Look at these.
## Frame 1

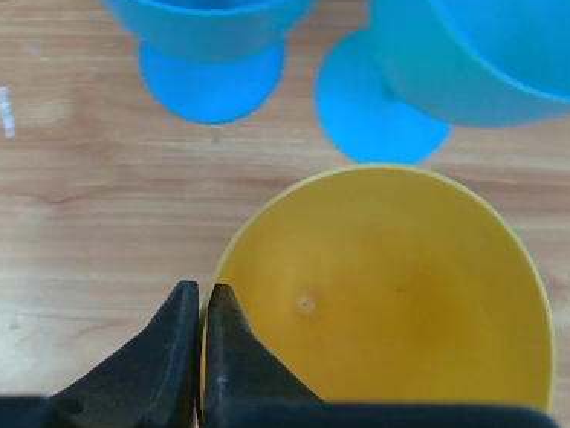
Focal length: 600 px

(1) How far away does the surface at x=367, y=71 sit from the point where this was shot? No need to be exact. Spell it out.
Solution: thirty-one centimetres
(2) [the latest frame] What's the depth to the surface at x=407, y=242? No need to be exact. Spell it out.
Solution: eighteen centimetres
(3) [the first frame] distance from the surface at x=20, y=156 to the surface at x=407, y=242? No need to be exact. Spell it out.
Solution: twenty-one centimetres
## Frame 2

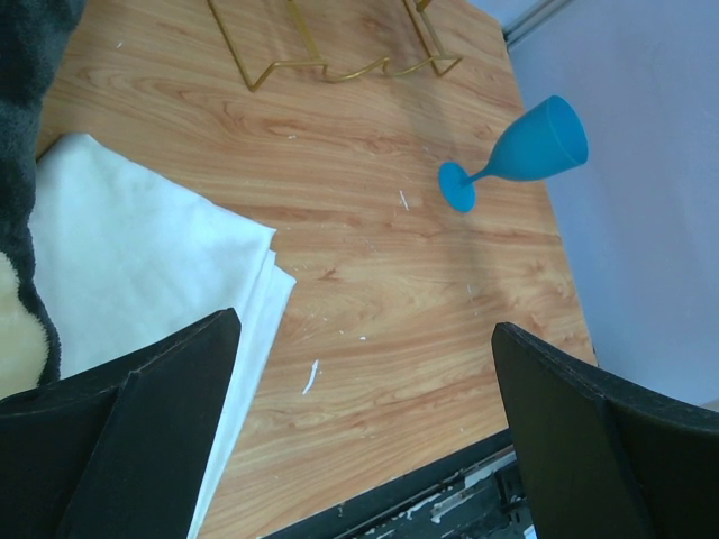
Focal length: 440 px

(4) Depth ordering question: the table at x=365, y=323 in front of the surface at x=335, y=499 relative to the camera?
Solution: no
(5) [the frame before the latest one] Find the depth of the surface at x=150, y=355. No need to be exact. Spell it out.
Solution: nine centimetres
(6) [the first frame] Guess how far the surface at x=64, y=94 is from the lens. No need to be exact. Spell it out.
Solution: twenty-nine centimetres
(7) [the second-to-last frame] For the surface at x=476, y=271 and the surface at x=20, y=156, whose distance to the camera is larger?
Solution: the surface at x=20, y=156
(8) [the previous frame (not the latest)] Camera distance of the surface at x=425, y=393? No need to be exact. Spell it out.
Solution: eighteen centimetres
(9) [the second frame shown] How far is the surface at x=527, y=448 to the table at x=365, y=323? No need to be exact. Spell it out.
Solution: thirty-three centimetres
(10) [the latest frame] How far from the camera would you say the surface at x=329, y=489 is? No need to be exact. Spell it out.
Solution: thirty-seven centimetres
